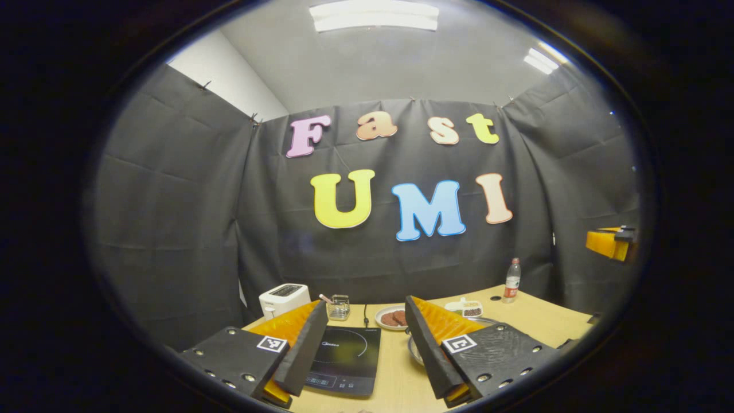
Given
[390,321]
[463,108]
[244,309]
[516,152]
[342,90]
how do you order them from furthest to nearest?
[342,90], [463,108], [516,152], [244,309], [390,321]

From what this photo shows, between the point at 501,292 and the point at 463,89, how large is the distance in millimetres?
2690

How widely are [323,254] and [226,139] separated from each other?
3.683 feet

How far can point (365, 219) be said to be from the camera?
3.096ft

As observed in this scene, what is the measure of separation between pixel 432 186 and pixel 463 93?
2.166 m

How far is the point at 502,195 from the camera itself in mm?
888

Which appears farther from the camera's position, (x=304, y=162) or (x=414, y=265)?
(x=304, y=162)

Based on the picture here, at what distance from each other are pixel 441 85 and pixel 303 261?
2.754 m

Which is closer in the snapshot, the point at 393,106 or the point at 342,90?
the point at 393,106

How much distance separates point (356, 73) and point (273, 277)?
2707mm

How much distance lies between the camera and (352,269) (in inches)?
35.81

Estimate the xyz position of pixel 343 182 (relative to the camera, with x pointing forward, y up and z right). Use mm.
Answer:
(992, 172, -125)

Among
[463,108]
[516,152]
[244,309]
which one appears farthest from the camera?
[463,108]

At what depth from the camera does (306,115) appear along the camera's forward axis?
3.815ft

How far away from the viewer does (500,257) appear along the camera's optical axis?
82.2cm

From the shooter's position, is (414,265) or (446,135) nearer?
(414,265)

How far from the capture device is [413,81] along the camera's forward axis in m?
1.818

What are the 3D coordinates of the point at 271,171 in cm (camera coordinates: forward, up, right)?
(104.0, 28.3, -60.8)

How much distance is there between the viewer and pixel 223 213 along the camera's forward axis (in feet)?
2.758

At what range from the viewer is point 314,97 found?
2161 mm

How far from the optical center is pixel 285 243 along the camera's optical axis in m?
0.944

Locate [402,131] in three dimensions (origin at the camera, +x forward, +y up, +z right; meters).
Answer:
(1.040, 0.559, 0.224)

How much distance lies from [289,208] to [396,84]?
2307 mm
